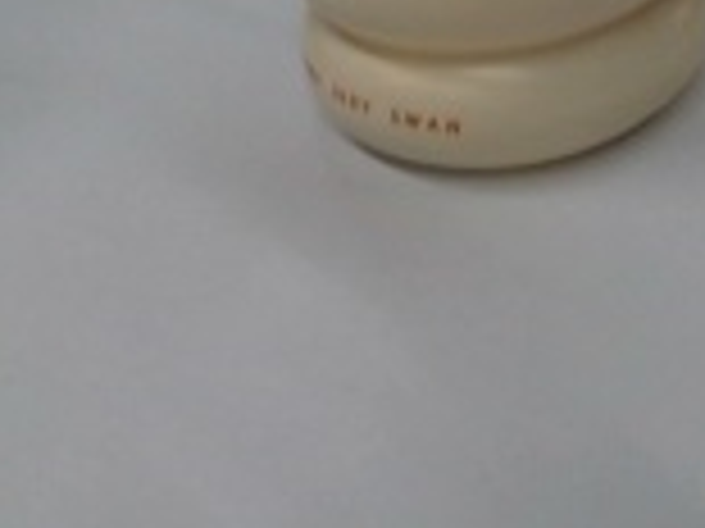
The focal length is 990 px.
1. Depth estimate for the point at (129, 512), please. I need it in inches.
Approx. 7.5 in
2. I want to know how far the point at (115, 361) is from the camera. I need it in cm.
Approx. 22.3 cm
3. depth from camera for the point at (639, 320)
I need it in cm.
Approx. 20.9 cm
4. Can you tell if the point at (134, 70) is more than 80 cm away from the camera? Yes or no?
No
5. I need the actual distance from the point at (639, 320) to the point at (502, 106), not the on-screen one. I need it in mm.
Approx. 57 mm
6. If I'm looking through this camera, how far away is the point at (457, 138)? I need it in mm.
Approx. 237 mm
